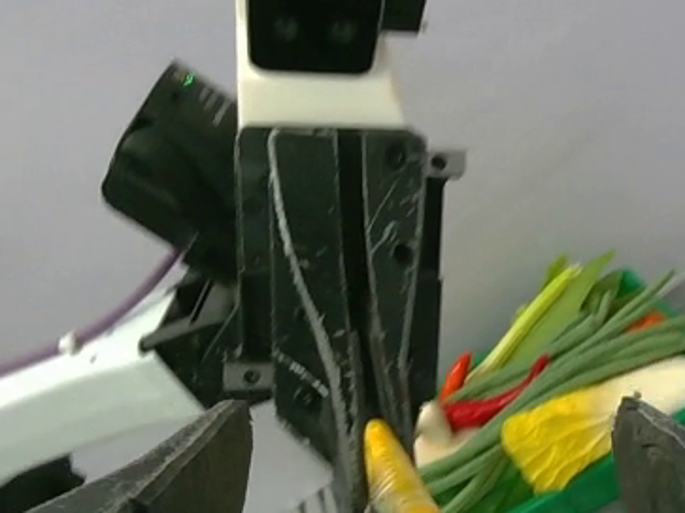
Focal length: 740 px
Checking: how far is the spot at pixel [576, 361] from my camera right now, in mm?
655 mm
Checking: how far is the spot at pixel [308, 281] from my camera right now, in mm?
227 mm
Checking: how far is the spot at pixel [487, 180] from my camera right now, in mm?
815 mm
